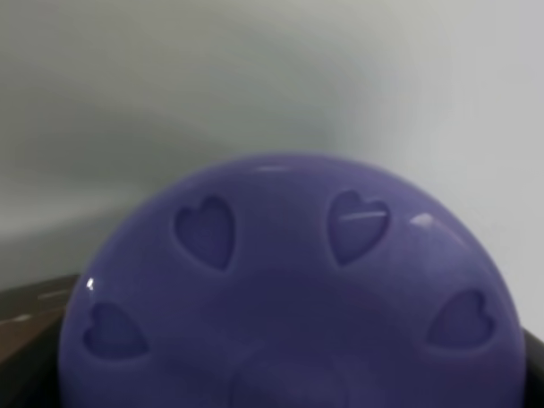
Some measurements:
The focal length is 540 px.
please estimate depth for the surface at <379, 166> Looks like 0.161 meters.
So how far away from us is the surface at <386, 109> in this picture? I'd estimate 0.164 meters.
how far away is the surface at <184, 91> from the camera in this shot Close to 0.156 meters.
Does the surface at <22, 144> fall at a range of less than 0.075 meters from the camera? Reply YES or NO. NO
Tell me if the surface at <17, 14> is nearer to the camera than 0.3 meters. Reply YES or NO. YES
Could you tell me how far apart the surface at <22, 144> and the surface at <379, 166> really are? The distance is about 0.103 meters.
